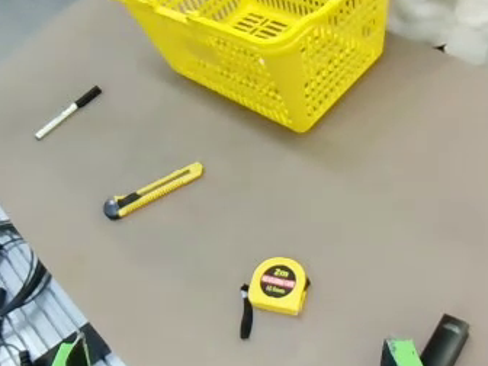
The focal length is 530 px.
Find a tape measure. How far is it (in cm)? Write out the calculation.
Location: (279, 283)
Opposite edges: (244, 305), (305, 276)
Apparent span = √((305 - 244)² + (305 - 276)²) = 68 px
Actual span ≈ 7.4 cm
Depth = focal length × actual span / apparent span = 530 × 7.4 / 68 = 57.7 cm
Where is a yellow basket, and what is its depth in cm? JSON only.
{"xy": [260, 2], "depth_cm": 85.6}
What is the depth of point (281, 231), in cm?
61.0
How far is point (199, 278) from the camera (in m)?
0.605
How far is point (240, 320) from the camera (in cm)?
55.7
